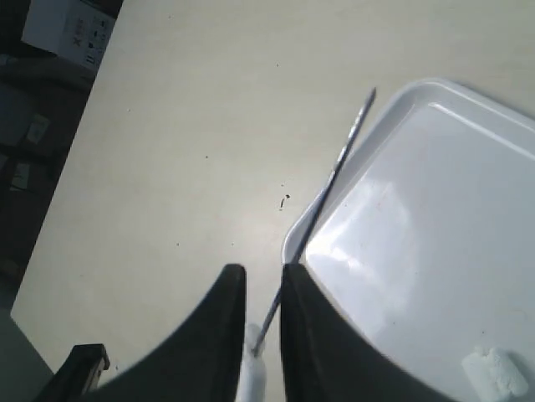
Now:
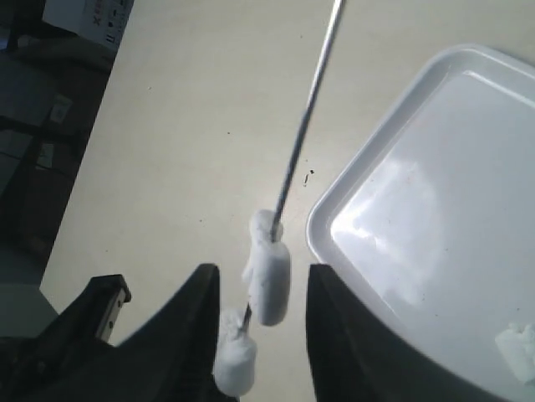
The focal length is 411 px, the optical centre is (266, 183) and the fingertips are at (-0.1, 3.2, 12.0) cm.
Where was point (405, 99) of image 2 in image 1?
[376, 127]
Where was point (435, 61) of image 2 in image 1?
[402, 93]
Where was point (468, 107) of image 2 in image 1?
[434, 137]
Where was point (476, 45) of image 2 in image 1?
[440, 79]
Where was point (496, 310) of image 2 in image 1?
[463, 333]
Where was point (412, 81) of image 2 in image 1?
[381, 111]
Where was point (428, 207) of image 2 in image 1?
[401, 228]
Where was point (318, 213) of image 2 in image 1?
[294, 236]
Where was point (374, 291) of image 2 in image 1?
[348, 314]
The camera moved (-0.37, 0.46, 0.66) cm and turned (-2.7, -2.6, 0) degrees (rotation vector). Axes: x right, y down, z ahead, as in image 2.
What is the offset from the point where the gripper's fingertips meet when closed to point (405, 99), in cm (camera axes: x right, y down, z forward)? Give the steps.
Same point in image 1: (376, 127)
Lens distortion: small
Without the rotation = (376, 127) rotated by (2.7, 2.6, 0) degrees = (397, 106)
Disparity in x = 397 − 405 = -8 px, too small to triangulate
Estimated depth ≈ 31.0 cm
Right of the camera = (x − centre x) × depth / focal length = (405 − 266) × 31.0 / 411 = 10.5 cm
Down from the camera = (y − centre y) × depth / focal length = (99 − 183) × 31.0 / 411 = -6.3 cm
From the fingertips = (right, down, depth) − fingertips = (10.5, -6.3, 31.0) − (-0.1, 3.2, 12.0) = (10.6, -9.5, 19.0) cm
Is that point where the fingertips would close? no
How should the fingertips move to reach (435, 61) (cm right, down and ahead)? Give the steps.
Same point in image 1: (402, 93)
Lens distortion: small, but there's too little parallax to triangulate reliably
Estimated depth ≈ 30.1 cm
Right of the camera ≈ 12.3 cm
Down from the camera ≈ -8.8 cm
From the fingertips = (right, down, depth) − fingertips = (12.3, -8.8, 30.1) − (-0.1, 3.2, 12.0) = (12.4, -12.0, 18.1) cm
Is that point where the fingertips would close? no
